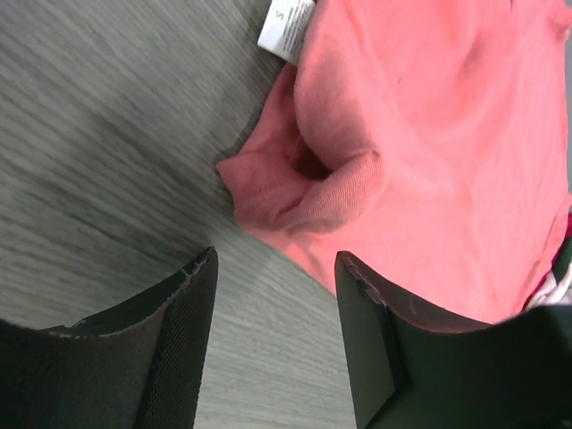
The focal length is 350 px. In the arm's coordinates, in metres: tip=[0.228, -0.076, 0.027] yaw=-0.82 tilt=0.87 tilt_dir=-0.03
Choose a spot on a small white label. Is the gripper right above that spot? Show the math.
Small white label: pixel (289, 17)
Going straight down, the gripper lands at: (250, 245)
Offset right in the image ≈ 0.018 m
Offset up in the image ≈ 0.097 m
Image right, in the arm's axes = (cos(yaw), sin(yaw)) = (cos(-0.82), sin(-0.82)) = (0.682, -0.731)
Image up, in the arm's axes = (-sin(yaw), cos(yaw)) = (0.731, 0.682)
Move = offset right × image right + offset up × image up = 0.018 × (0.682, -0.731) + 0.097 × (0.731, 0.682) = (0.083, 0.053) m
Goal = tip + move = (0.228, -0.076) + (0.083, 0.053) = (0.311, -0.023) m
Length of the move = √(0.083² + 0.053²) = 0.098 m
Lined up (within 0.02 m)? 0.098 ≥ 0.02, so no
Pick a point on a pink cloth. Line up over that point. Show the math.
Pink cloth: pixel (456, 200)
Going straight down, the gripper lands at: (250, 245)
Offset right in the image ≈ 0.198 m
Offset up in the image ≈ -0.011 m (as if seen from straight overhead; perspective puts the point's pixel above the landing spot)
Image right, in the arm's axes = (cos(yaw), sin(yaw)) = (cos(-0.82), sin(-0.82)) = (0.682, -0.731)
Image up, in the arm's axes = (-sin(yaw), cos(yaw)) = (0.731, 0.682)
Move = offset right × image right + offset up × image up = 0.198 × (0.682, -0.731) + (-0.011) × (0.731, 0.682) = (0.127, -0.152) m
Goal = tip + move = (0.228, -0.076) + (0.127, -0.152) = (0.355, -0.228) m
Length of the move = √(0.127² + (-0.152)²) = 0.198 m
Lined up before moving (within 0.02 m)? 0.198 ≥ 0.02, so no
